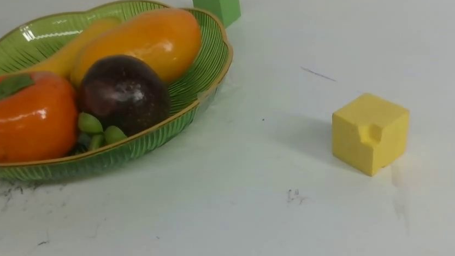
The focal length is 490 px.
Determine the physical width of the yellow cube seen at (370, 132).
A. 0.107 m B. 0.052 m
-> B.
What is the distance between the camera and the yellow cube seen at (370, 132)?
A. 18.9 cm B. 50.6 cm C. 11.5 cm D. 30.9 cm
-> D.
